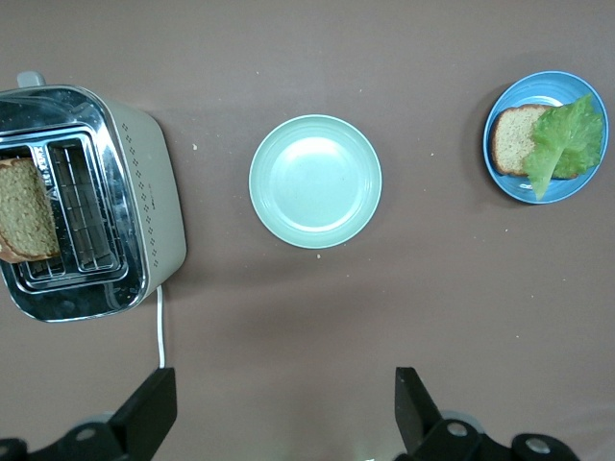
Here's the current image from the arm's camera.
> Must the slice seen at (29, 239) travel right to line up horizontally with the gripper, which stays where it is?
Options: Yes | No
Yes
> Left or right: in which direction does the toaster seen at (99, 153) need to move to be horizontally centred, with the camera kept still?
Options: right | left
right
> With respect to the picture, does the toaster seen at (99, 153) head down or up to reach the slice seen at (29, 239)?
Options: up | down
down
> Would the gripper fingertips overshoot the slice seen at (29, 239) given a forward move of 0.11 meters?
Options: Yes | No
No
